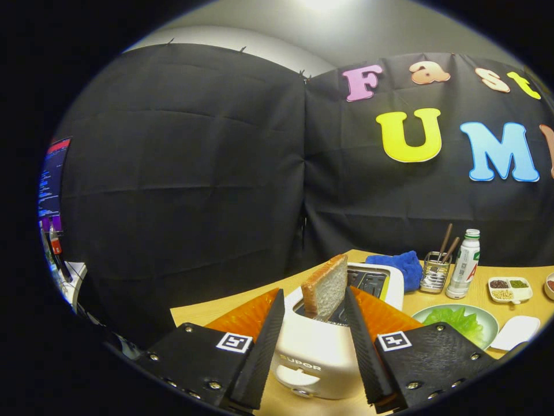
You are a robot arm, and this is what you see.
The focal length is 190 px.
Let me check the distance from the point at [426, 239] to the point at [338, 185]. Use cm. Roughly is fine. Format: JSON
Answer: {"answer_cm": 52}
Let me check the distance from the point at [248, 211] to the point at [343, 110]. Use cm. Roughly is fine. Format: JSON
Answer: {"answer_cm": 79}
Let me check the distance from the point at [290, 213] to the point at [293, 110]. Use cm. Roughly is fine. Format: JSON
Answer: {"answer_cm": 70}
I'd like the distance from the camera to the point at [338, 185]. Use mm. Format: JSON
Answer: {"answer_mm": 912}
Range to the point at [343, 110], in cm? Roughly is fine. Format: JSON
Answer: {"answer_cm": 86}
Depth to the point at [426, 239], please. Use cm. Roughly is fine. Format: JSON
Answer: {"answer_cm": 58}
